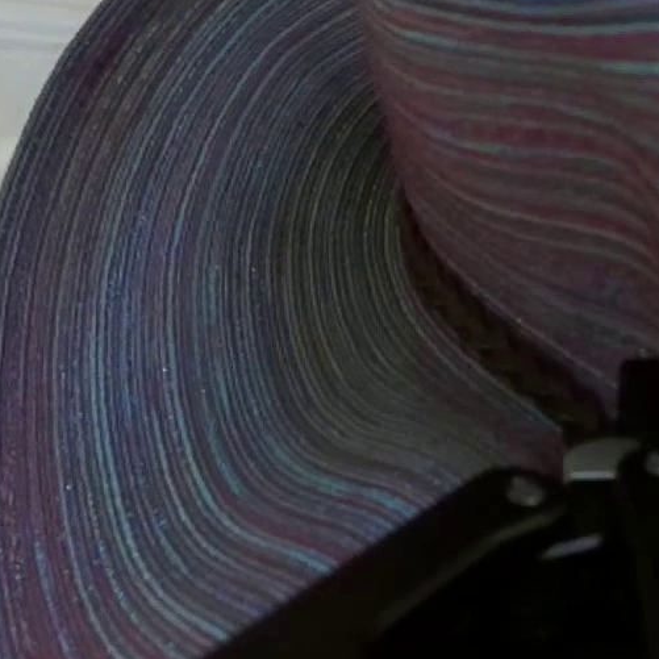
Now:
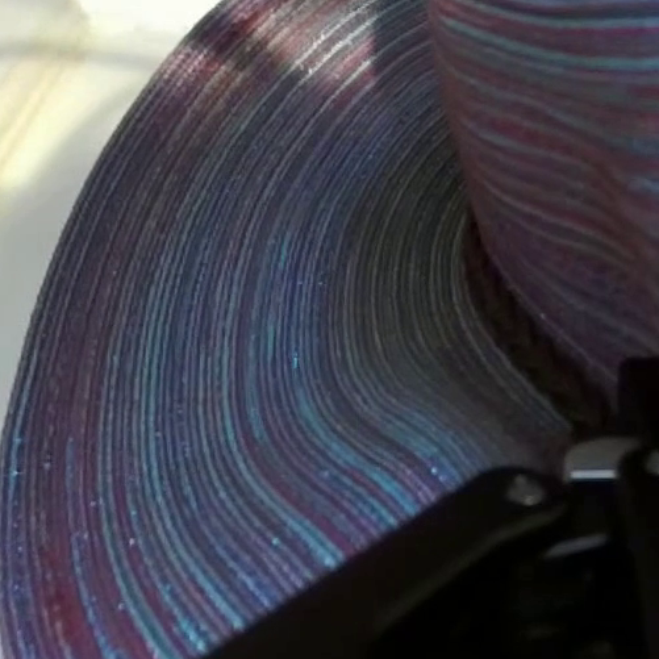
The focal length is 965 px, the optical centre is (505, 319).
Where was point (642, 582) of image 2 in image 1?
on the gripper
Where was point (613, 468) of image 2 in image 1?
on the gripper
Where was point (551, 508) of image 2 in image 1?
on the gripper
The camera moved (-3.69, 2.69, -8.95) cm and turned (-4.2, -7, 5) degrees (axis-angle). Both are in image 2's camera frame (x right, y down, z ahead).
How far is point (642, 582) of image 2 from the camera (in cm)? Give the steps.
In image 1: it moves with the camera, so can't triangulate
Estimated depth ≈ 9.6 cm
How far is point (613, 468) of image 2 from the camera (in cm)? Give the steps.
In image 1: it moves with the camera, so can't triangulate
Estimated depth ≈ 12.9 cm
